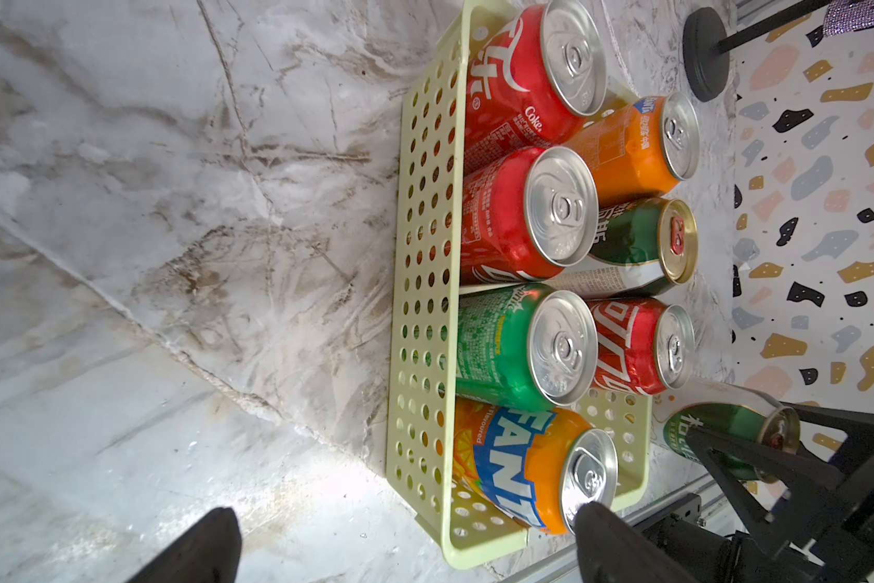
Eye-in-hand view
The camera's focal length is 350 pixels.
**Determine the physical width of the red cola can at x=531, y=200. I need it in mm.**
Approx. 71 millimeters.

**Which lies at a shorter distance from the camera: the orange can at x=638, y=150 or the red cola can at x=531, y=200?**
The red cola can.

